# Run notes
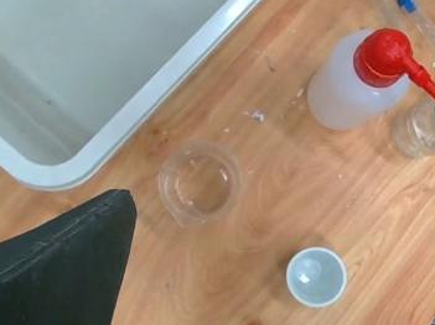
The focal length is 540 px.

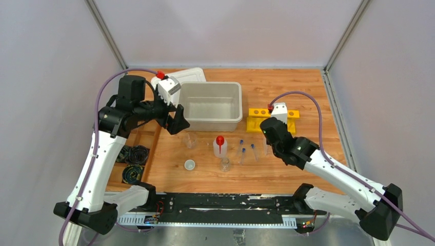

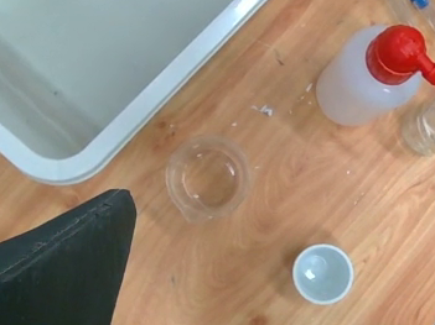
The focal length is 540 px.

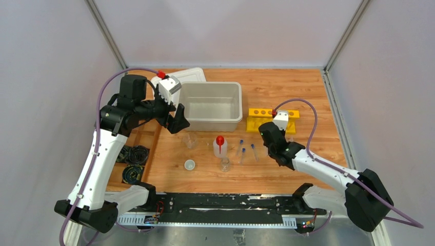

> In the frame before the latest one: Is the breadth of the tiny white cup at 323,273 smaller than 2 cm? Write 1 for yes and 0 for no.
0
